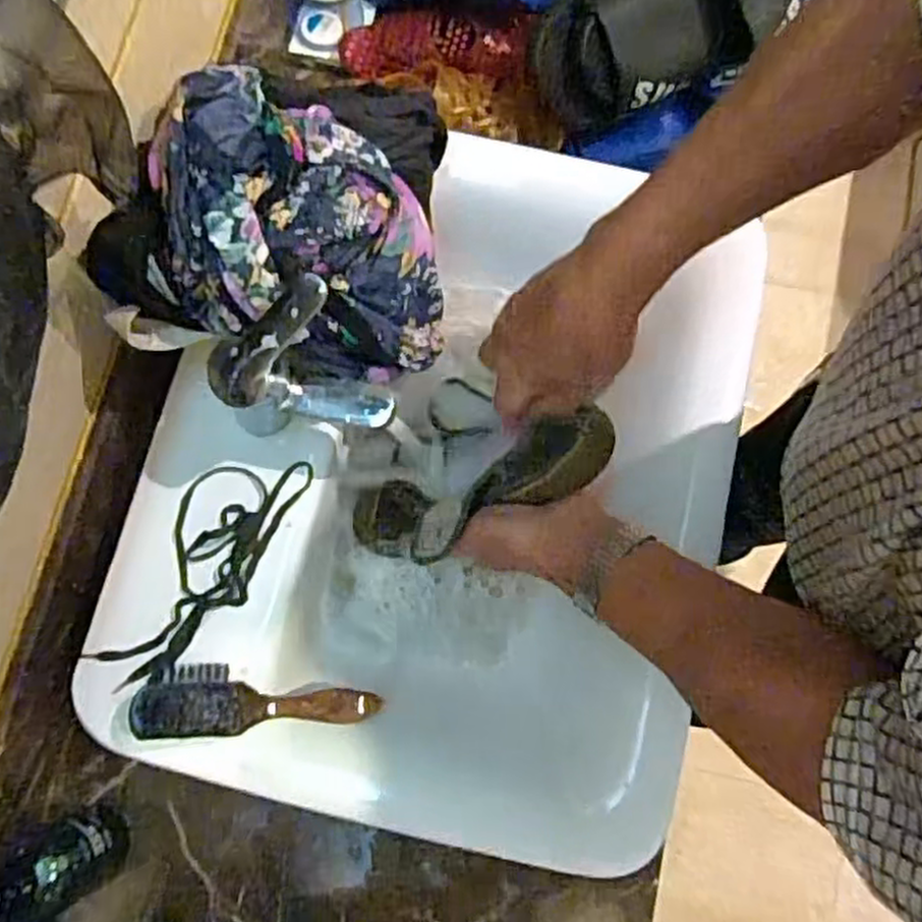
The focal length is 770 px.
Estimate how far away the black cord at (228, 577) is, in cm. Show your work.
Opposite edges: (256, 474), (119, 688)
Actual span across the line of sight: about 19.4 cm
Span in pixels = sqrt((256 - 119)^2 + (688 - 474)^2) = 254 px
Distance = focal length * actual span / span in pixels = 770 * 19.4 / 254 = 58.8 cm
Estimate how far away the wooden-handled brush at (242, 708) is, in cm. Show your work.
Opposite edges: (128, 711), (383, 700)
Actual span across the line of sight: about 18.7 cm
Span in pixels = sqrt((383 - 128)^2 + (711 - 700)^2) = 255 px
Distance = focal length * actual span / span in pixels = 770 * 18.7 / 255 = 56.5 cm
